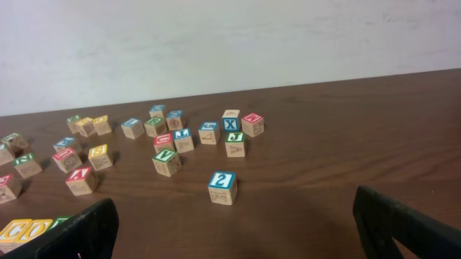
Input: Relative to my gripper, is the yellow-faced cube @ (99, 155) on the left or the right?
Output: left
Input: Along the line the hand is pointing, how far ahead of the fingertips does the block @ (223, 182) lie?
Output: 17.2 cm
Input: How far laterally do the gripper fingers have to travel to be aligned with the block @ (223, 182)?
Output: 0.7 cm left
Input: Given the gripper's current pointing direction, how far ahead of the fingertips is the yellow-faced cube @ (99, 155)?
Output: 26.5 cm
